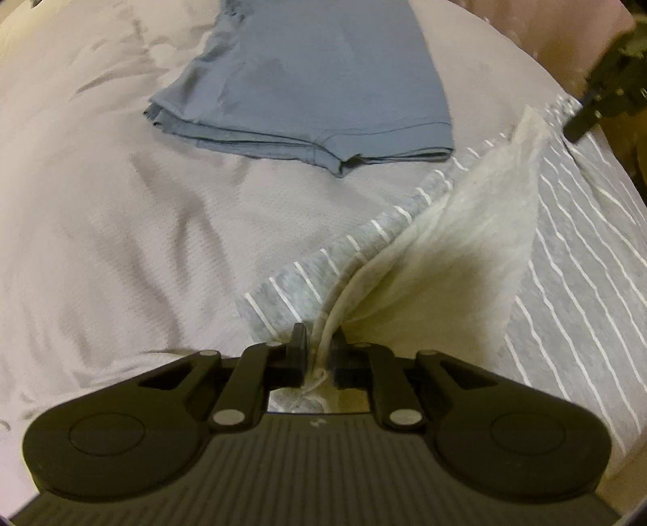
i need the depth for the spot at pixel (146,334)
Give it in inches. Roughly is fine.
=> 7
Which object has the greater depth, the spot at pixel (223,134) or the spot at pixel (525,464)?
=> spot at pixel (223,134)
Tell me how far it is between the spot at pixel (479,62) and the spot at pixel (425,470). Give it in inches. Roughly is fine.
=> 13
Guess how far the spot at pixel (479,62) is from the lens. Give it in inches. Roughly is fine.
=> 9
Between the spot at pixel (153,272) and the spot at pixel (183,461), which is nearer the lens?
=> spot at pixel (183,461)
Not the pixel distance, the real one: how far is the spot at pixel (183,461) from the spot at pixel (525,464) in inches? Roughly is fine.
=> 3
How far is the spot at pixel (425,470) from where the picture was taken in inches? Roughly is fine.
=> 2
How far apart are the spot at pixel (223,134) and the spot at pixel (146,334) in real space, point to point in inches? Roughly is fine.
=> 6
